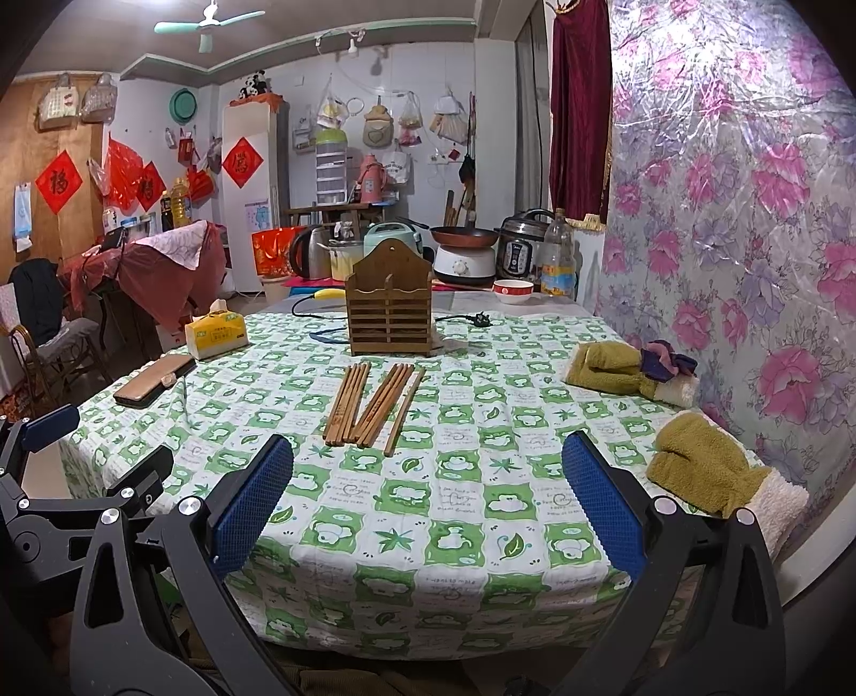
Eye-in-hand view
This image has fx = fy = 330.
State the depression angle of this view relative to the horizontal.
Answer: 21 degrees.
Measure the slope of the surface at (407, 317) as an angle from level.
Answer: 89 degrees.
